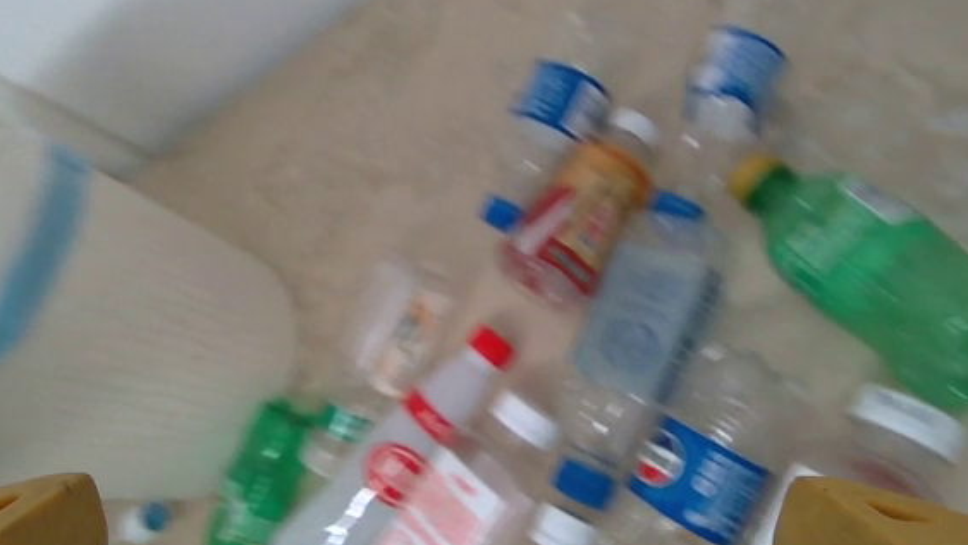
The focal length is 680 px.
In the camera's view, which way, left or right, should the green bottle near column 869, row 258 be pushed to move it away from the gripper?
right

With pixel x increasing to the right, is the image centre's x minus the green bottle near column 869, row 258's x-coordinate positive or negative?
negative

